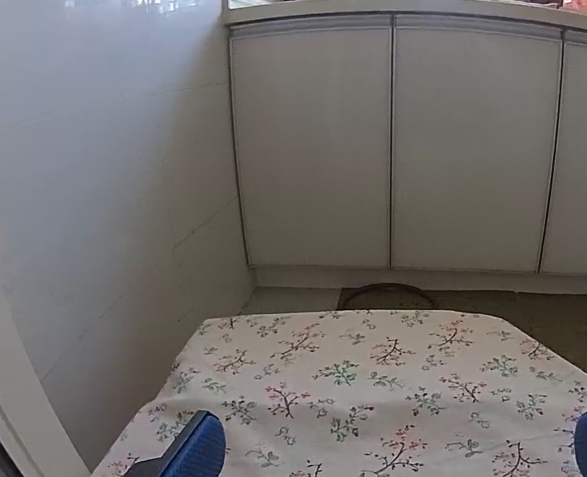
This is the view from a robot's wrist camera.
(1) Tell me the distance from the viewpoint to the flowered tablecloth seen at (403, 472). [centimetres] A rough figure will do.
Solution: That's 37 centimetres.
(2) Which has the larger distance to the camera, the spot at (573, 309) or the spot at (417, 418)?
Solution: Probably the spot at (573, 309).
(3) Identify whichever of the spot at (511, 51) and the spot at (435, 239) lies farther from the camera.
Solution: The spot at (435, 239) is the farther one.
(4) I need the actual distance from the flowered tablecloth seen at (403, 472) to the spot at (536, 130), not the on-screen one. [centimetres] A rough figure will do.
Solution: About 89 centimetres apart.
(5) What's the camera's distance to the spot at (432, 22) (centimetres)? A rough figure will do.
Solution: I'd estimate 91 centimetres.
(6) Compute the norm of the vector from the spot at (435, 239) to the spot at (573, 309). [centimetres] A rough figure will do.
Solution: It comes to 43 centimetres.
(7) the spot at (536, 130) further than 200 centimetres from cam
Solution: no
